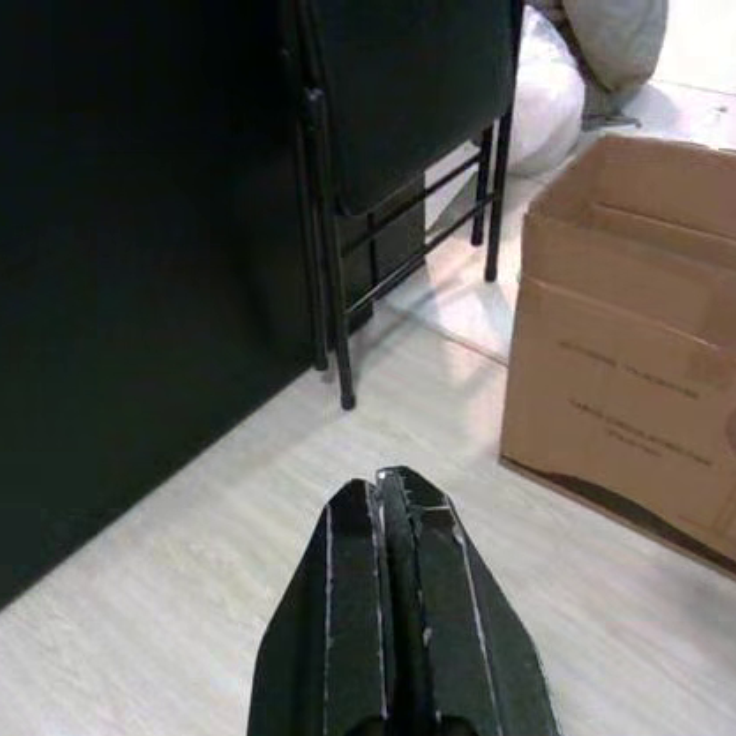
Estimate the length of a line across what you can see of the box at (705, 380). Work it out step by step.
Real span ≈ 46.0 cm
Opposite edges: (687, 551), (730, 155)
Apparent span = sqrt((730 - 687)^2 + (551 - 155)^2) = 398 px
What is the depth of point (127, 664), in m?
0.92
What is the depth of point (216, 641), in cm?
92.1
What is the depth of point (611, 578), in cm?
92.0
